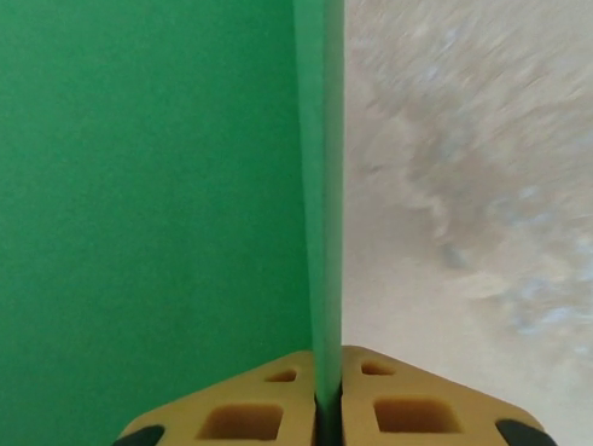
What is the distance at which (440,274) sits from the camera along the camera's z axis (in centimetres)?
17.5

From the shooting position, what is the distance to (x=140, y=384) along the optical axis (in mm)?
114

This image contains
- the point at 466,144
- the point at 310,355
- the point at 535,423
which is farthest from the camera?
the point at 466,144

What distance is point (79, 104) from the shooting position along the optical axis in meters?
0.112

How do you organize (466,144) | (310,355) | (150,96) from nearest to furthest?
(310,355), (150,96), (466,144)

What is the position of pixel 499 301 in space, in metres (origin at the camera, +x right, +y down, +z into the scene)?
(0.073, 0.028, 0.166)

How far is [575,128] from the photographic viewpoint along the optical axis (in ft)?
0.507

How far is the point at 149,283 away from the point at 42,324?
2.9 cm

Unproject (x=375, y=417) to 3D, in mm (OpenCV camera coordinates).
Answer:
(11, 27, 66)

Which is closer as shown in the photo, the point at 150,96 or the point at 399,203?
the point at 150,96

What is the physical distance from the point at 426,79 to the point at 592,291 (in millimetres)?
96

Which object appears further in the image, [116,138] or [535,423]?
[116,138]

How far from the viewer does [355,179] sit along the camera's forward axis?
0.189 m

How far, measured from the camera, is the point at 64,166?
0.114 metres

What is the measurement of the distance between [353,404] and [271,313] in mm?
40

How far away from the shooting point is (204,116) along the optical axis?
0.108m

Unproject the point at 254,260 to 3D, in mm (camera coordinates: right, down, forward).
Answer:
(-9, 8, 108)

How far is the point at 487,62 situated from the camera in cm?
16.7

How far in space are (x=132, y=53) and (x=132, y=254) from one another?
47 mm

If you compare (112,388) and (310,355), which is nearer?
(310,355)

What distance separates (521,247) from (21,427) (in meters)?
0.158

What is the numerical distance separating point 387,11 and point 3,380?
0.176 meters

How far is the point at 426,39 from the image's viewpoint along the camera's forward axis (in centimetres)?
17.6
